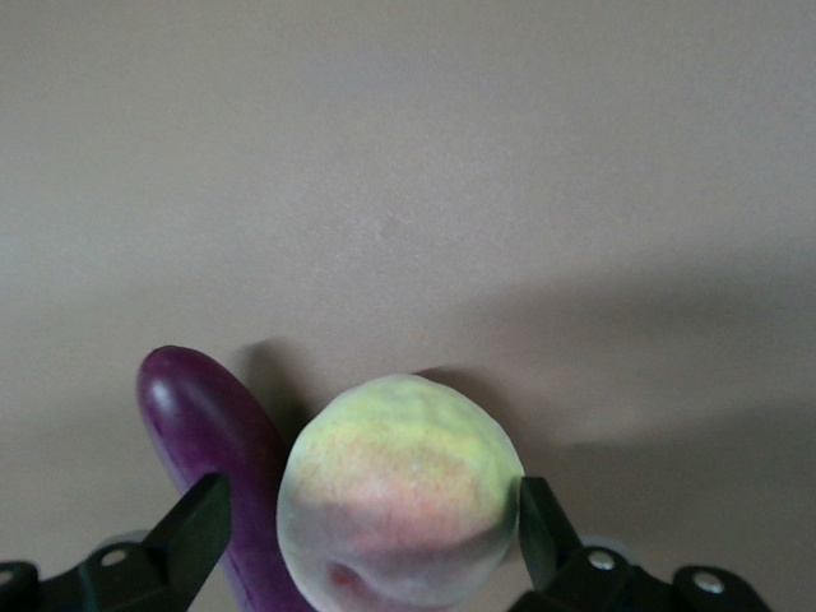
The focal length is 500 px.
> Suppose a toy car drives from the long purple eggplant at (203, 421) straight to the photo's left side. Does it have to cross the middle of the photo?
no
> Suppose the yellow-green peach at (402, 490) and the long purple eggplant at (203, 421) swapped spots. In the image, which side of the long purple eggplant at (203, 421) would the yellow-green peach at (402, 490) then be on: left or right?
left
